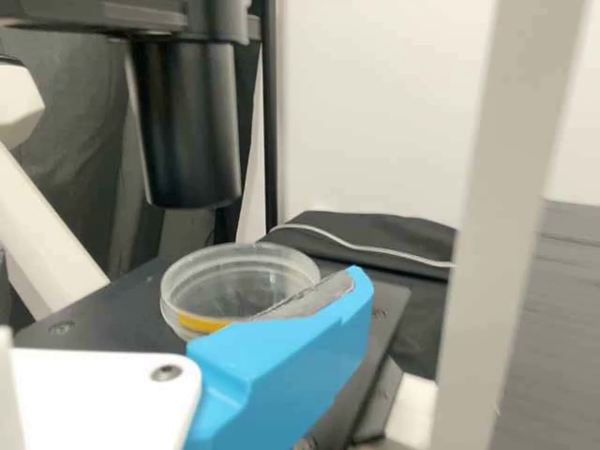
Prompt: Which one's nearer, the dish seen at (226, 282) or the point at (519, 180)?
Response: The point at (519, 180)

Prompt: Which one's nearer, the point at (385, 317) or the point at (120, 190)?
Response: The point at (385, 317)

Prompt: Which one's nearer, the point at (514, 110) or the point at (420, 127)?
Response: The point at (514, 110)

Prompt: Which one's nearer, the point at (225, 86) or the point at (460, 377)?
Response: The point at (460, 377)

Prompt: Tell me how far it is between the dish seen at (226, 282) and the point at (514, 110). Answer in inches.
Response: 7.0 inches

